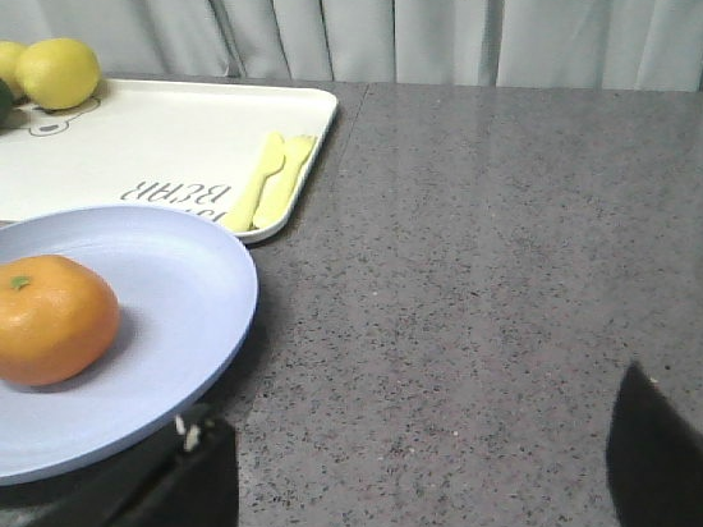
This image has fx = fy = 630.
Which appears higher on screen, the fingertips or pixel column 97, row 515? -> The fingertips.
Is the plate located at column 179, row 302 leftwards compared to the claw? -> Yes.
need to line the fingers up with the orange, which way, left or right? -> Left.
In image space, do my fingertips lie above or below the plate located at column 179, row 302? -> Below.
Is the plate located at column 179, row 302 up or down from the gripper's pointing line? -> Down.
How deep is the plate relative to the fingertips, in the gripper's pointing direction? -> Approx. 28.2 centimetres.
